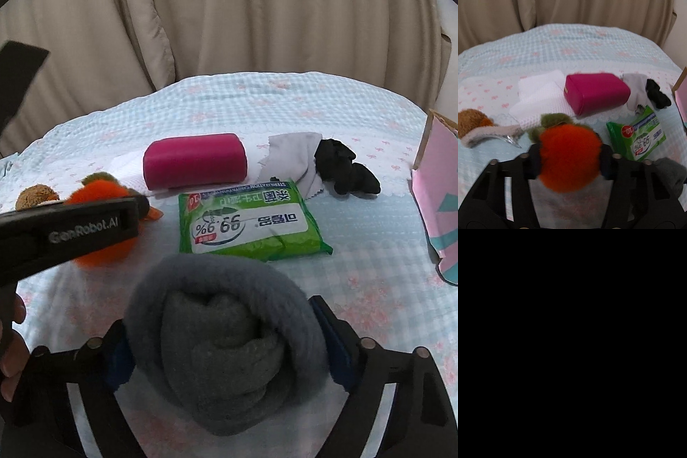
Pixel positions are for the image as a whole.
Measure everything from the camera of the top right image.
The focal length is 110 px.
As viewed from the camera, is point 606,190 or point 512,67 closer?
point 606,190

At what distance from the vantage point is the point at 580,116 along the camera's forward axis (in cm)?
16.5

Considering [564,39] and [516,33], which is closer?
[564,39]

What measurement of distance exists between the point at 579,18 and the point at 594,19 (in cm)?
9.3

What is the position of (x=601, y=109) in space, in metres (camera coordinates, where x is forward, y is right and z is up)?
(0.168, 0.046, 0.007)

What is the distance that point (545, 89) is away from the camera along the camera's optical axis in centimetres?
19.4

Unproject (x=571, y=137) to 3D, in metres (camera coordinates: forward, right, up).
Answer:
(0.097, -0.001, -0.021)

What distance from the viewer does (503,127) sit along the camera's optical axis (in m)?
0.125

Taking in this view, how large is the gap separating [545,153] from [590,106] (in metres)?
0.090

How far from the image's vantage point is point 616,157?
0.266 feet

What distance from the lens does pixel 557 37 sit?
1.112 ft

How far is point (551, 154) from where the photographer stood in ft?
0.301

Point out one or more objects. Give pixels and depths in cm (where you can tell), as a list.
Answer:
- magenta pouch [595, 91]: 14.9 cm
- white folded towel [539, 91]: 19.0 cm
- brown plush clip [469, 123]
- fluffy orange plush [569, 157]: 9.0 cm
- light blue checked bedcover [553, 49]: 29.8 cm

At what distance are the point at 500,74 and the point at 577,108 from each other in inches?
8.81

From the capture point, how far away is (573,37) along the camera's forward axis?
0.350 m

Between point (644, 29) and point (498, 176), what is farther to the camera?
point (644, 29)

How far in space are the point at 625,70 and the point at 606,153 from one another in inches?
10.25

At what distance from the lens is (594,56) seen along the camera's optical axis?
11.46 inches
